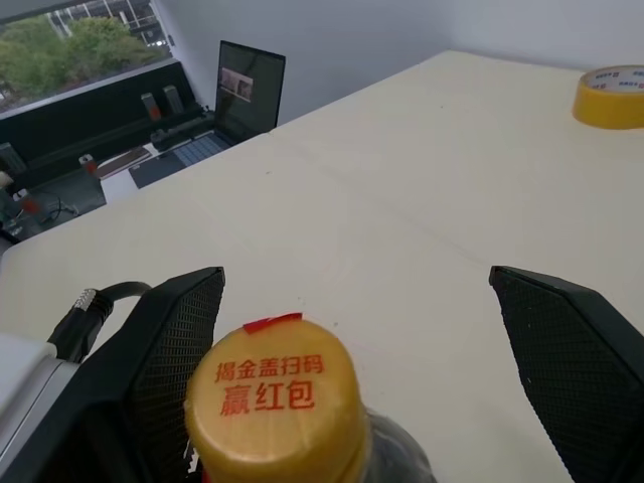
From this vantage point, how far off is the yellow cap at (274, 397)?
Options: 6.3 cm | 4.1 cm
6.3 cm

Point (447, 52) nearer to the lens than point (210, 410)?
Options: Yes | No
No

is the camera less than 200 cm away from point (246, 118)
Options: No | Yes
Yes

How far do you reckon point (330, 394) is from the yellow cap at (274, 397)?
0.9 cm.

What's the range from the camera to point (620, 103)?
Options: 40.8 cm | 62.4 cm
40.8 cm

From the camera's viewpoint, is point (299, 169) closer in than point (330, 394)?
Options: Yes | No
No

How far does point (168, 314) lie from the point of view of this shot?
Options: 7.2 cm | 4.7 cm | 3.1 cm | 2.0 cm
7.2 cm

